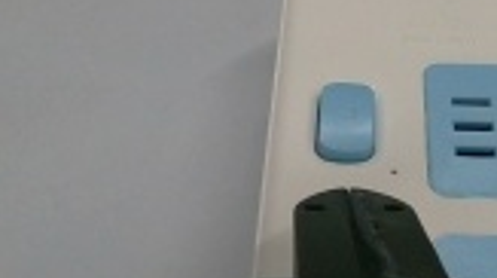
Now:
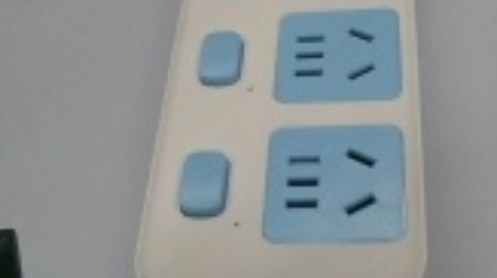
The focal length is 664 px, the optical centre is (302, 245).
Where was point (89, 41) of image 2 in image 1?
[96, 202]
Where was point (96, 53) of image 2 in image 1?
[105, 224]
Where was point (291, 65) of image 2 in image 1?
out of view
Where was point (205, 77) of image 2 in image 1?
out of view
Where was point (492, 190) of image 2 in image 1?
out of view
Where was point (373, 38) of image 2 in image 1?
out of view
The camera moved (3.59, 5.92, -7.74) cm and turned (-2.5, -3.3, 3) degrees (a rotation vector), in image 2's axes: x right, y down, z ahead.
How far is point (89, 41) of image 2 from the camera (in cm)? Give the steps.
Match in image 1: (96, 202)
Lens distortion: small
Corrected for the turn = (96, 202) rotated by (2.5, 3.3, -3) degrees = (134, 183)
Shift in y = 183 − 41 = 142 px
Pixels from centre = 183 − 245 = -62 px
Depth = (focal length × move down − pixels from centre × move ahead) / shift = (664 × 5.92 − (-62) × (-7.74)) / 142 = (3930.88 − 479.88) / 142 = 3451 / 142 = 24.3 cm
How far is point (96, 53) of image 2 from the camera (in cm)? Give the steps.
Match in image 1: (105, 224)
Lens distortion: small
Corrected for the turn = (105, 224) rotated by (2.5, 3.3, -3) degrees = (144, 205)
Shift in y = 205 − 53 = 152 px
Pixels from centre = 205 − 245 = -40 px
Depth = (focal length × move down − pixels from centre × move ahead) / shift = (664 × 5.92 − (-40) × (-7.74)) / 152 = (3930.88 − 309.6) / 152 = 3621.28 / 152 = 23.8 cm
